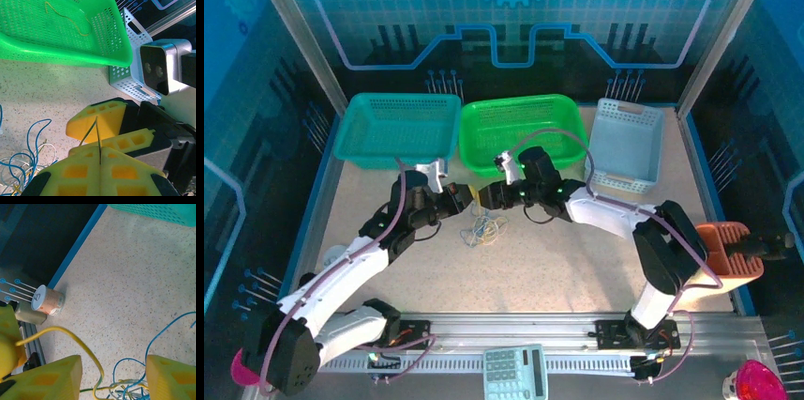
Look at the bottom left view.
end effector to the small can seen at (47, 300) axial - 31cm.
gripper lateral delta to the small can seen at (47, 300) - Left by 17cm.
